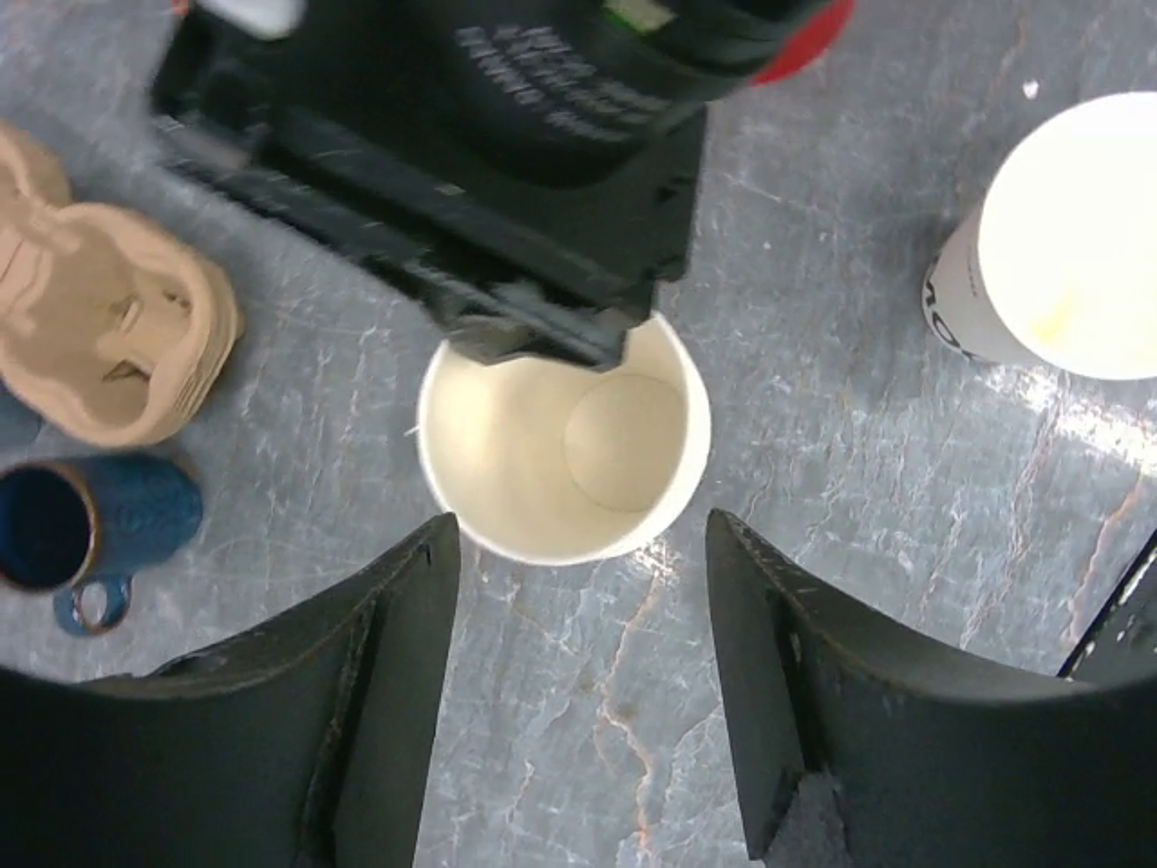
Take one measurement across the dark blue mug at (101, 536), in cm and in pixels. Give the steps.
Actual size ≈ 8.7 cm
Endpoints: (101, 456), (101, 633)
Size in pixels = 633 - 456 = 177 px
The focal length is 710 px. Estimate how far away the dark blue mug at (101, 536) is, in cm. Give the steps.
Distance from the camera = focal length × actual size / size in pixels = 710 × 8.7 / 177 = 34.9 cm
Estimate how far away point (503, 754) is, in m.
0.373
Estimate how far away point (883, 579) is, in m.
0.340
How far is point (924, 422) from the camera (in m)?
0.335
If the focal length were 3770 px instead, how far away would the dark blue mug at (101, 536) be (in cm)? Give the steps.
Distance from the camera = focal length × actual size / size in pixels = 3770 × 8.7 / 177 = 185.3 cm
